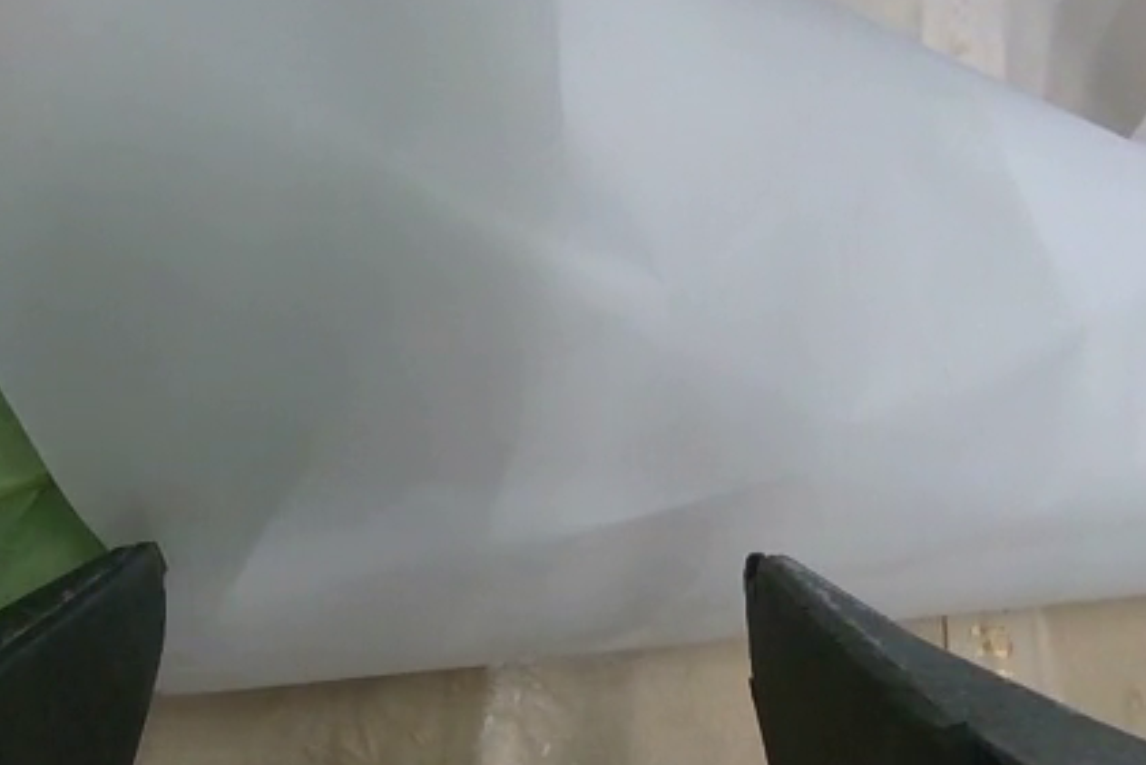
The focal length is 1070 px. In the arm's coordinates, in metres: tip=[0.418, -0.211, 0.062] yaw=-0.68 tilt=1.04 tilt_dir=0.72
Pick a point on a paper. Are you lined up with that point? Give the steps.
Paper: at (442, 249)
Where the gripper would land if lowered vertically: (451, 581)
Offset right in the picture ≈ -0.006 m
Offset up in the picture ≈ 0.040 m
Picture right, in the arm's axes = (cos(yaw), sin(yaw)) = (cos(-0.68), sin(-0.68)) = (0.778, -0.629)
Picture up, in the arm's axes = (-sin(yaw), cos(yaw)) = (0.629, 0.778)
Move = offset right · picture right + offset up · picture up = -0.006 · (0.778, -0.629) + 0.040 · (0.629, 0.778) = (0.020, 0.035) m
New position = tip + move = (0.418, -0.211) + (0.020, 0.035) = (0.438, -0.176) m
Distance to move = √(0.020² + 0.035²) = 0.040 m
Lined up (within 0.02 m)? 0.040 ≥ 0.02, so no
